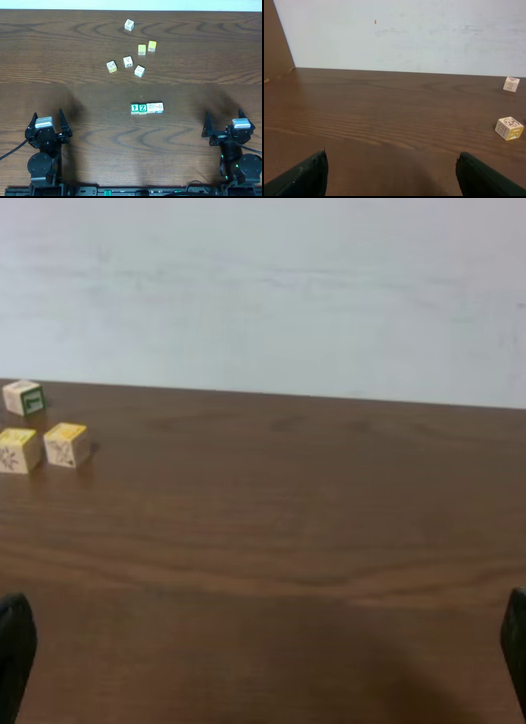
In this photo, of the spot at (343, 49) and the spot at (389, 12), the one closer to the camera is the spot at (389, 12).
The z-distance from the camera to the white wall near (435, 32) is 0.540 m.
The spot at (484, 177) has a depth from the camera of 0.069 m.
